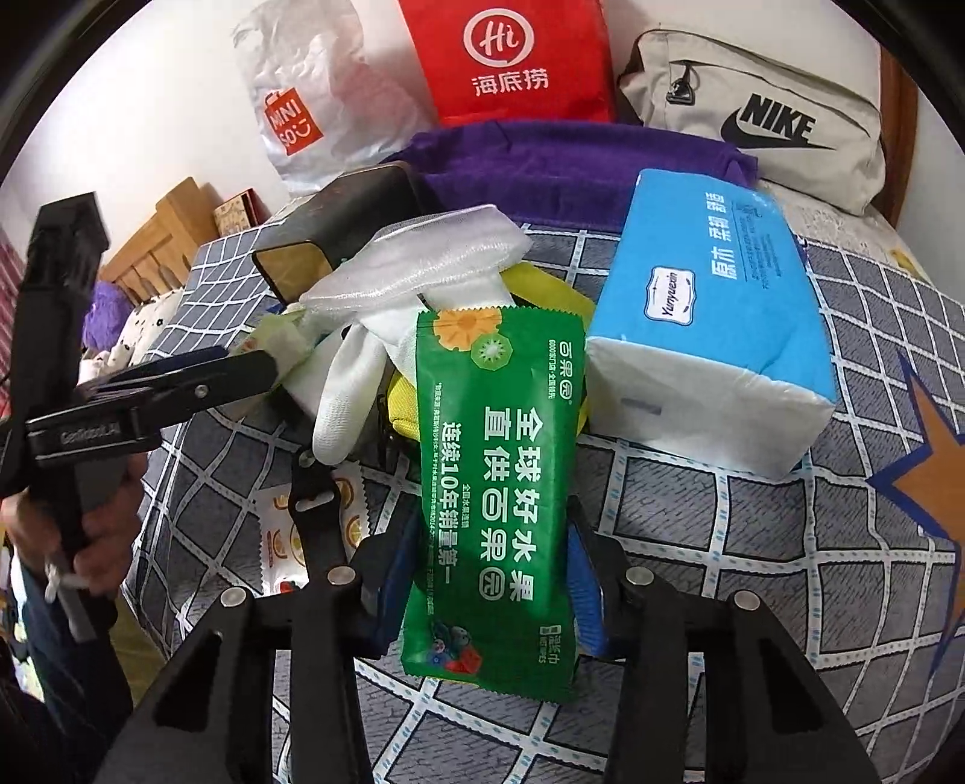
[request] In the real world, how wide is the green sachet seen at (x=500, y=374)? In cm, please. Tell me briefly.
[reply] The real width of the green sachet seen at (x=500, y=374) is roughly 4cm.
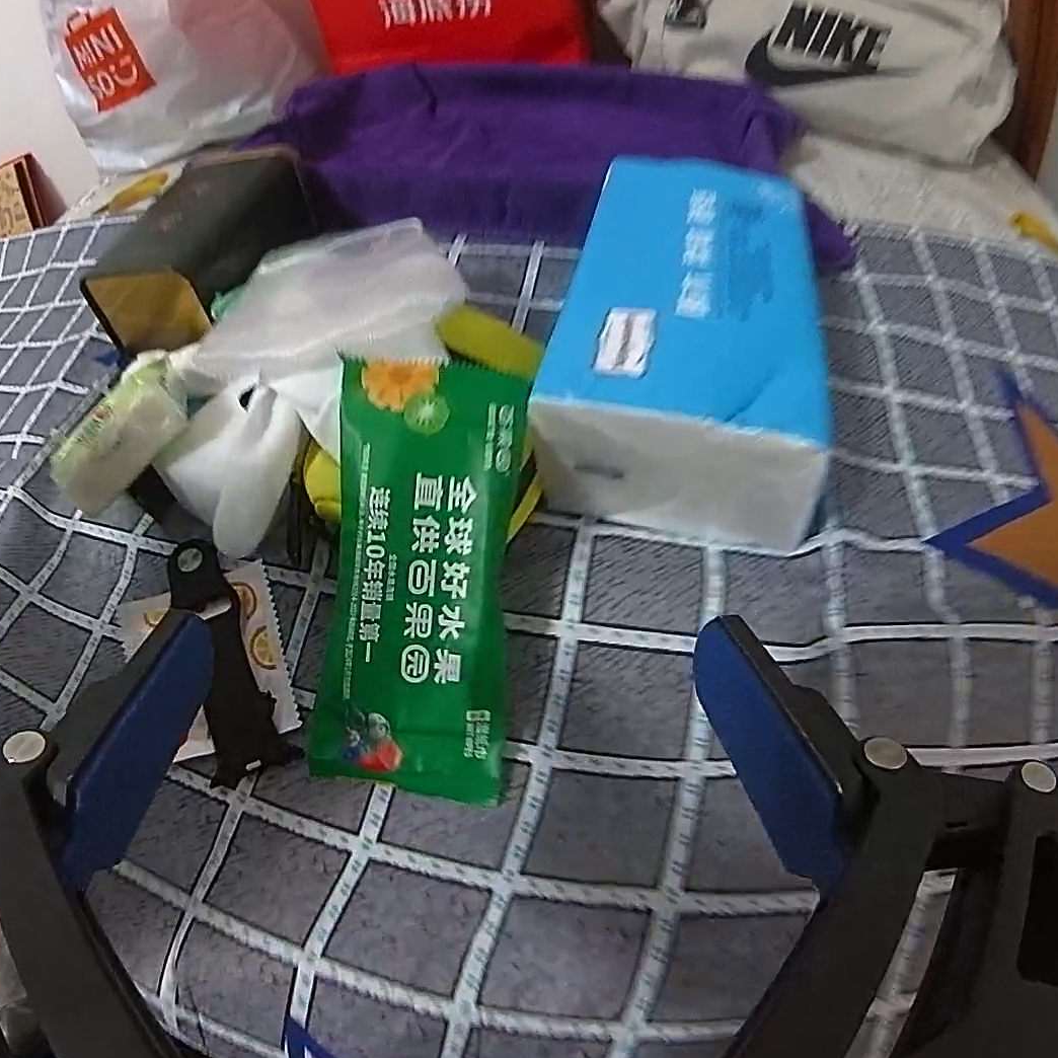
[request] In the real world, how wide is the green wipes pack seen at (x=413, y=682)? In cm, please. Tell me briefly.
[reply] The real width of the green wipes pack seen at (x=413, y=682) is roughly 4cm.
